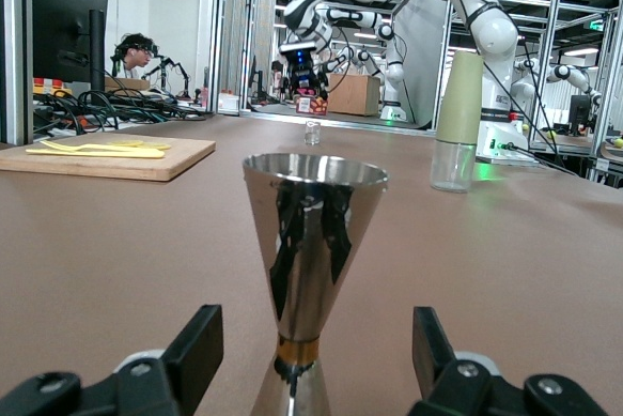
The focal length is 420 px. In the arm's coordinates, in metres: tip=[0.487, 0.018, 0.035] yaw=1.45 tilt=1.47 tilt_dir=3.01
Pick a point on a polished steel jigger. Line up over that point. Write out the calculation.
Polished steel jigger: pixel (313, 202)
Where the gripper would land: (318, 320)
Gap right in the picture ≈ -0.003 m
Gap up in the picture ≈ -0.039 m (measured parallel to the ground, though from here the point appears above the landing spot)
Picture right, in the arm's axes = (cos(yaw), sin(yaw)) = (cos(1.45), sin(1.45)) = (0.121, 0.993)
Picture up, in the arm's axes = (-sin(yaw), cos(yaw)) = (-0.993, 0.121)
Move = gap right × picture right + gap up × picture up = -0.003 × (0.121, 0.993) + (-0.039) × (-0.993, 0.121) = (0.038, -0.008) m
New position = tip + move = (0.487, 0.018) + (0.038, -0.008) = (0.525, 0.010) m
Length of the move = √(0.038² + (-0.008)²) = 0.039 m
Already lined up (within 0.02 m)? 0.039 ≥ 0.02, so no
